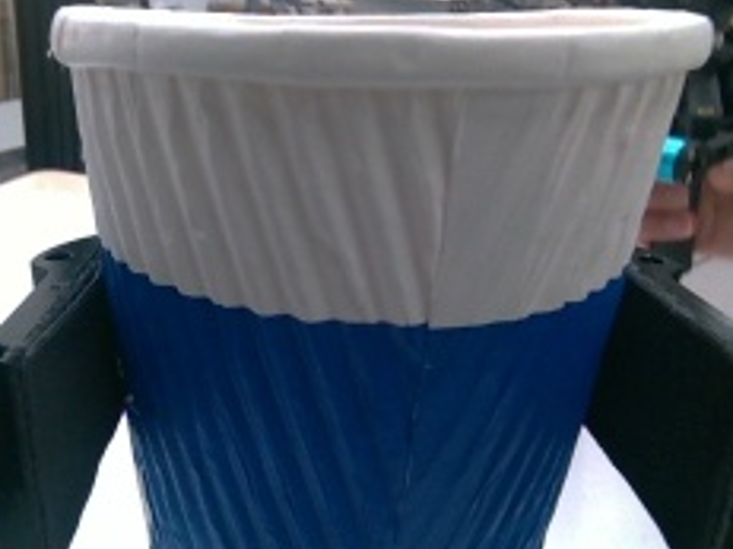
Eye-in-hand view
**Estimate the true distance between the surface at (379, 325) and the surface at (563, 207). [cm]**
Roughly 2.0 cm.

**Please verify whether the lens is less than 15 cm from the blue-and-white ribbed paper cup @ (372, 214).**
Yes.

